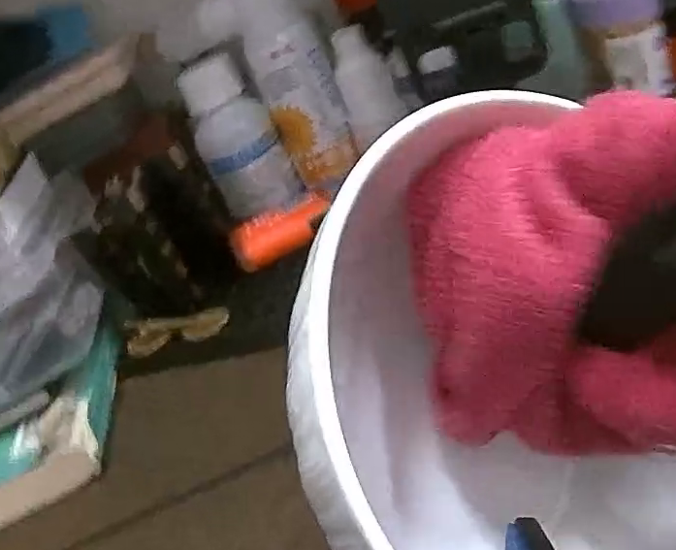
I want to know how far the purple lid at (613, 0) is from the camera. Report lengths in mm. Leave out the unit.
326
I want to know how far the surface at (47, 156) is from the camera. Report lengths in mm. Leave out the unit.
360
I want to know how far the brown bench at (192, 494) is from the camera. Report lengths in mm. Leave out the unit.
251
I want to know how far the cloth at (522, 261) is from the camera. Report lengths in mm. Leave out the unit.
135
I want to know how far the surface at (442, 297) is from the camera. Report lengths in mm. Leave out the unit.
149
